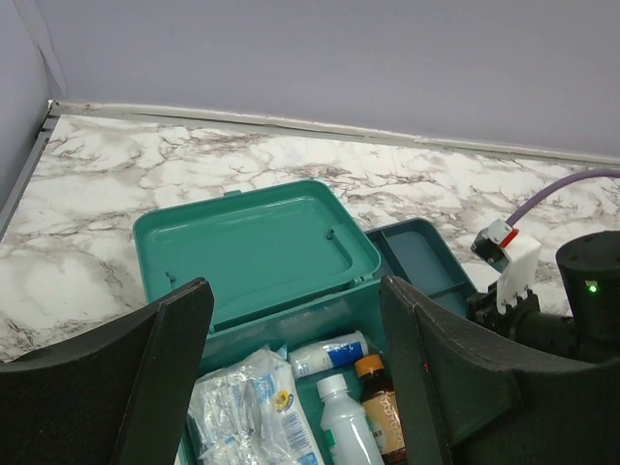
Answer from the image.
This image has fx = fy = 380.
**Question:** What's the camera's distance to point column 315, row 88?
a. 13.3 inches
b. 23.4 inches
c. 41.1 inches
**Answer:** b

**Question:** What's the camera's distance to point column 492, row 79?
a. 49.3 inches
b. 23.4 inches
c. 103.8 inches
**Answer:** b

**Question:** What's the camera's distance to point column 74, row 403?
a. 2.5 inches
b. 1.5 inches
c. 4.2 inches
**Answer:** a

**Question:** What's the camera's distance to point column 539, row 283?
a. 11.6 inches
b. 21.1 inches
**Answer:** b

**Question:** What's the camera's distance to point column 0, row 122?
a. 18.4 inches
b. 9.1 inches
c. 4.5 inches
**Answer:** a

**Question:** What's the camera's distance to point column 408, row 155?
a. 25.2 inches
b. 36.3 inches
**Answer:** a

